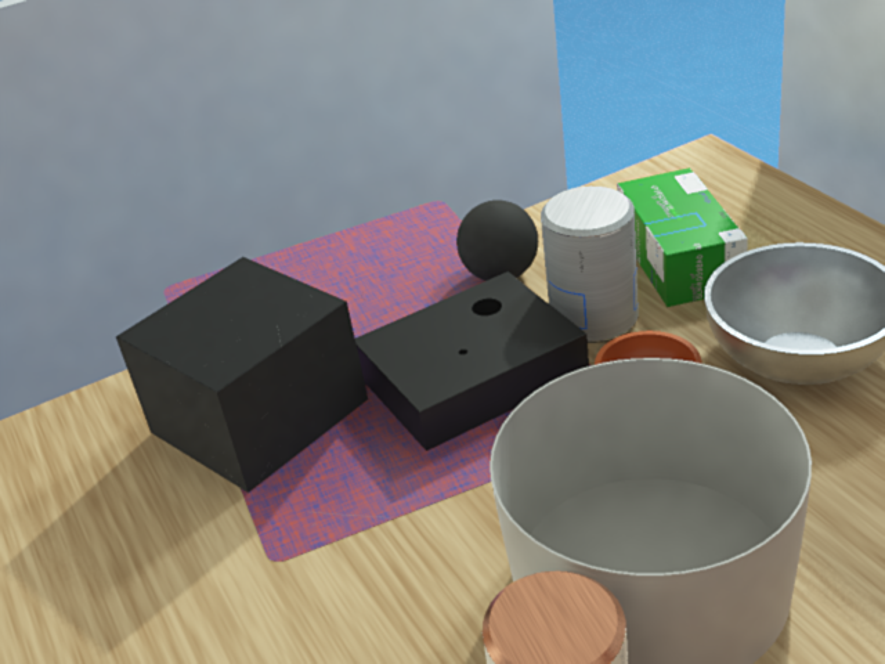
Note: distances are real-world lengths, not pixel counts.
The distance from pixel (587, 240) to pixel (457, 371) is 14 centimeters.
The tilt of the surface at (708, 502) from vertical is 90°.
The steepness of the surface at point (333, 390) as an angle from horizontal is 90°.
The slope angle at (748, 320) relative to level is 40°.
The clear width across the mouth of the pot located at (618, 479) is 18 centimeters.
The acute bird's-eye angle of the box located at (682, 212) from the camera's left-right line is 79°.
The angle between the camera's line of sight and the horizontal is 36°.
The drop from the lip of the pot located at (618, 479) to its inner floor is 10 centimeters.
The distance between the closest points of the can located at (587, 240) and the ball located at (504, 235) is 4 centimeters.
